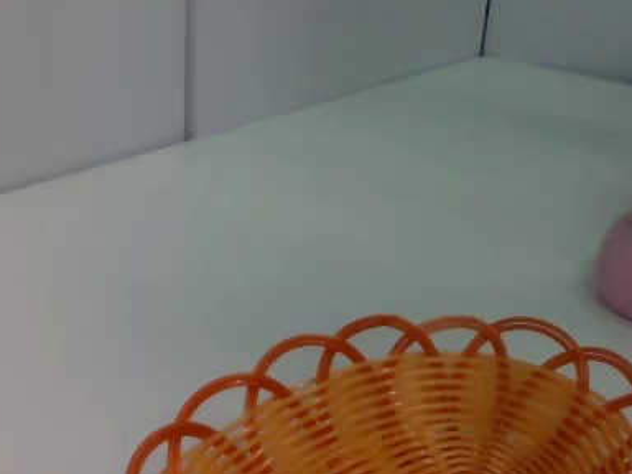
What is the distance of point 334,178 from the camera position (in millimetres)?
564

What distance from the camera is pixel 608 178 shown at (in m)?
0.591

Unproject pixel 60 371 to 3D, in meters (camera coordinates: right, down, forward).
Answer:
(-0.091, 0.048, 0.366)

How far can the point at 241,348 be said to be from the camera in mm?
387

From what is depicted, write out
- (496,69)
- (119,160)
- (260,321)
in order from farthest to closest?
(496,69)
(119,160)
(260,321)

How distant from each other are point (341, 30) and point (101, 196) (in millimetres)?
241

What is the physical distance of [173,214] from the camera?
0.503 m

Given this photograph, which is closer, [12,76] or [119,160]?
[12,76]

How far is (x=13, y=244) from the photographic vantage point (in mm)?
461

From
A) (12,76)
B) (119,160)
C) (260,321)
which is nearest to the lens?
(260,321)

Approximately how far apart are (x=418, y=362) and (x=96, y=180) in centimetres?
27.3

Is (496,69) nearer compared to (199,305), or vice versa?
(199,305)

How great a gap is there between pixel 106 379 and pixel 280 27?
0.332 metres

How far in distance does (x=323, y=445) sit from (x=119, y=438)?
0.073 meters

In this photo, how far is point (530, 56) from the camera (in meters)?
0.840

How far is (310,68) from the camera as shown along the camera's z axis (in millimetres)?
674

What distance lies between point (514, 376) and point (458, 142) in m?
0.334

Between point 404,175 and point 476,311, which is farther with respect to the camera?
point 404,175

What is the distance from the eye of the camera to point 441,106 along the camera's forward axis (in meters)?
0.713

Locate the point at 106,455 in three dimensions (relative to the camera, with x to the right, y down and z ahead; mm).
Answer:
(-66, 69, 322)

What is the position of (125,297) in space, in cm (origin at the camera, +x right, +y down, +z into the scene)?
(-7.8, 2.5, 42.1)

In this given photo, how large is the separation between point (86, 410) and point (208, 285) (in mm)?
103

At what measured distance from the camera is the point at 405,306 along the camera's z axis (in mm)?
424
